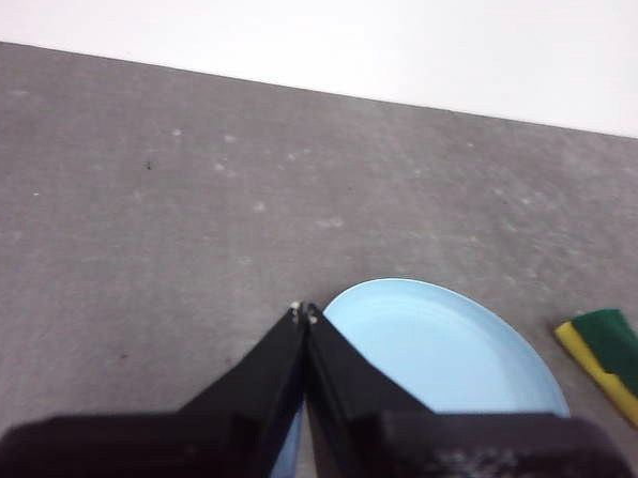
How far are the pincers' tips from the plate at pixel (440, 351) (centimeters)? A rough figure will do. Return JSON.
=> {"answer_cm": 32}
